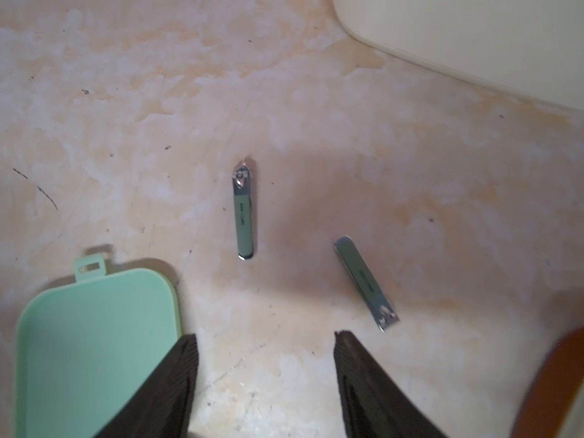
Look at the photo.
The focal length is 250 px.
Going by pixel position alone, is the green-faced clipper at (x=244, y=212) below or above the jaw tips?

above

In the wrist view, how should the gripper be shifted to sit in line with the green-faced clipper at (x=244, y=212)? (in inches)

left by 0.5; up by 0.6

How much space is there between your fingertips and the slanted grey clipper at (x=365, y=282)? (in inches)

3.7

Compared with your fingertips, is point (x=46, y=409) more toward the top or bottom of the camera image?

bottom

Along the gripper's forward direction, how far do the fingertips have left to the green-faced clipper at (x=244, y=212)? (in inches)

3.5

